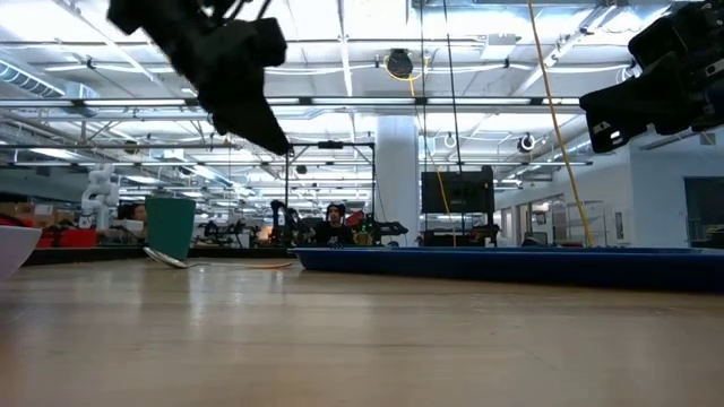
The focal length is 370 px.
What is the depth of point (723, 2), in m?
0.327
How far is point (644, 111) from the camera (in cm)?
32.9
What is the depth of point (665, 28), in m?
0.351
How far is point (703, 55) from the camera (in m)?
0.331
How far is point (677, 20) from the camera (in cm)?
34.2
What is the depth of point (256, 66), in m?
0.411
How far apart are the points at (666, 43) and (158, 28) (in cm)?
49.0
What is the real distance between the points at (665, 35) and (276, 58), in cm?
39.1
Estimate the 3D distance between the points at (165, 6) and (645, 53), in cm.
48.1
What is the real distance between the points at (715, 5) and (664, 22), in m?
0.035
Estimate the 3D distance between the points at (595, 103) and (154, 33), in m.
0.425
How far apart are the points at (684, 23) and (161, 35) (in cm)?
49.3
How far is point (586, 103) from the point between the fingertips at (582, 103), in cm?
0.5
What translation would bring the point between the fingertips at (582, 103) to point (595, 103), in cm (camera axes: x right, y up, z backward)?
0.9, -0.2, 0.6
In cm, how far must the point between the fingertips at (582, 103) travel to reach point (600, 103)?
1.4
